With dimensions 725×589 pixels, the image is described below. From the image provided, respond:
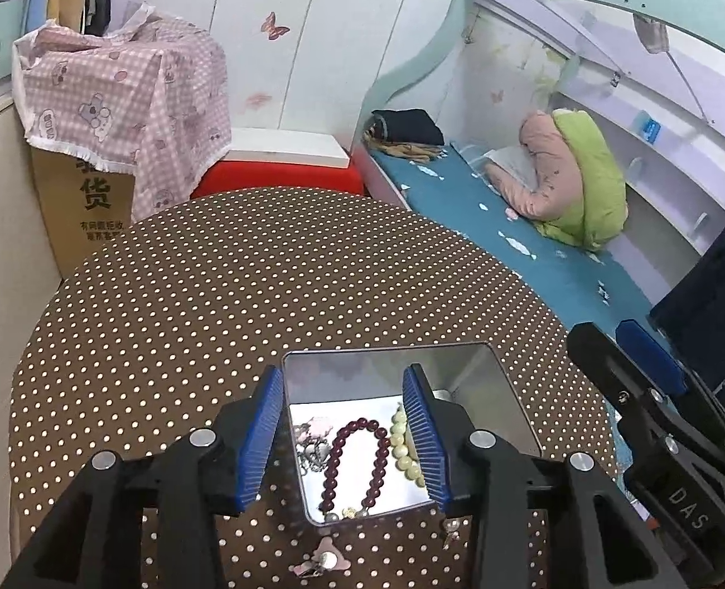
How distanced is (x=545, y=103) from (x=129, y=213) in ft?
7.349

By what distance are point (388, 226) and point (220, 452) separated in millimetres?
397

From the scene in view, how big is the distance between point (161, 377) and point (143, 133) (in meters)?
0.723

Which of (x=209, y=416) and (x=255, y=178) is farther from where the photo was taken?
(x=255, y=178)

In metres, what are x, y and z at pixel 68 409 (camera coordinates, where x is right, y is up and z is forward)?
(-0.204, -0.083, 0.166)

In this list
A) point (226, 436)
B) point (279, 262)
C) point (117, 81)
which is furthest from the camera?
point (117, 81)

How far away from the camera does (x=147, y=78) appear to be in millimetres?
565

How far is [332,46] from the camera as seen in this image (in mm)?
1258

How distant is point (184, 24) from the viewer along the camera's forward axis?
0.849 metres

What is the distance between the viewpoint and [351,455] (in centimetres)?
21.5

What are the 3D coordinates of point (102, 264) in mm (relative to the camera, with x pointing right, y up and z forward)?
(-250, 28, 264)

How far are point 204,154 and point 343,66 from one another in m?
0.778

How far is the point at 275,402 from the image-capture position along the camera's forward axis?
0.103m

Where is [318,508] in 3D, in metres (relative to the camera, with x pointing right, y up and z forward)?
(-0.025, -0.132, 0.182)

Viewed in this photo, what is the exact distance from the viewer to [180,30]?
2.725ft

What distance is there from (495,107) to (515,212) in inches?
29.02

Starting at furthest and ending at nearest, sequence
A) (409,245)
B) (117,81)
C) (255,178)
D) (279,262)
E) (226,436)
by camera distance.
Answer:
(255,178) > (117,81) > (409,245) > (279,262) > (226,436)

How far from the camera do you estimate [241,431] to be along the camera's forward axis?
0.261ft

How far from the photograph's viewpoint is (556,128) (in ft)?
4.184

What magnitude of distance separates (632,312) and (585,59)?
5.046 ft

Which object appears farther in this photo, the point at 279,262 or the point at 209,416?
the point at 279,262

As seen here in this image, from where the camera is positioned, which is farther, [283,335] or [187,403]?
[283,335]

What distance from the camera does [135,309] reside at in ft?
0.807
